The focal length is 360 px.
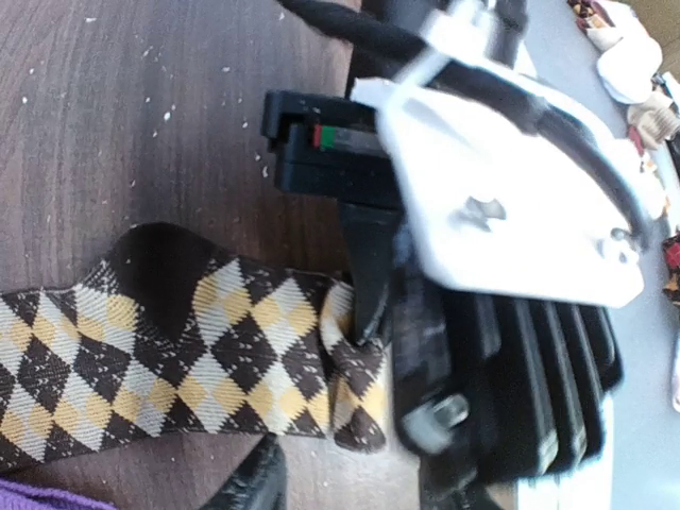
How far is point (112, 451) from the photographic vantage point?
119mm

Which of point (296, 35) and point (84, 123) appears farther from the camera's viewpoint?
point (296, 35)

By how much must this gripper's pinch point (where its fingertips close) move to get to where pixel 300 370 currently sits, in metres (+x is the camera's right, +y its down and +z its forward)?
(-0.022, -0.008, 0.057)

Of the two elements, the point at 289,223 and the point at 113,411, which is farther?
the point at 289,223

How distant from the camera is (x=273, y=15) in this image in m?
0.194

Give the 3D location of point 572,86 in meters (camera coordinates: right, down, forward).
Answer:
(0.257, -0.206, 0.322)

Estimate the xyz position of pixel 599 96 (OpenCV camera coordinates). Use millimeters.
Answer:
(328, -222, 353)

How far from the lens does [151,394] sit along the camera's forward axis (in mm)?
127

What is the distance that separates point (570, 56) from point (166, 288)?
502 millimetres

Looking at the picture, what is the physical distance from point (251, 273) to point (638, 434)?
1.270ft

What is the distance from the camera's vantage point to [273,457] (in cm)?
7.7

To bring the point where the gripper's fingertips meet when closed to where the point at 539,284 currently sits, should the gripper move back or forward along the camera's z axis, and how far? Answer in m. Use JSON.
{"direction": "back", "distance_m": 0.055}

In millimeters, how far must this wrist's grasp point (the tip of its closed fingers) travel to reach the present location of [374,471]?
85

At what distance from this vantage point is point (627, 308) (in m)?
0.271

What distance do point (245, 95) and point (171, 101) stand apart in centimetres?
4.1

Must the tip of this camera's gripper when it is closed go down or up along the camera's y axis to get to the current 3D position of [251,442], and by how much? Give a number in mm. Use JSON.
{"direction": "down", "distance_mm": 26}

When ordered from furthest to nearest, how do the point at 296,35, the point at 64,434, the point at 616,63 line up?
the point at 616,63 → the point at 296,35 → the point at 64,434

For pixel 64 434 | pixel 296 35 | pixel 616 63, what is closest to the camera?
pixel 64 434

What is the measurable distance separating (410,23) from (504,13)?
3.0cm

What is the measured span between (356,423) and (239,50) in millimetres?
209

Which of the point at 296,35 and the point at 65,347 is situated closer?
the point at 65,347

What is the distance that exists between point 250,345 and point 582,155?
0.135 m

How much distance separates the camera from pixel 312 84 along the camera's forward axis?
0.192m

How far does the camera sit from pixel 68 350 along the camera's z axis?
0.117 metres

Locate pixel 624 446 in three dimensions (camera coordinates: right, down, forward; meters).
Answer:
(0.261, 0.171, 0.240)

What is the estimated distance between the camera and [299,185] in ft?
0.318

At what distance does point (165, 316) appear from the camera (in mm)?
133
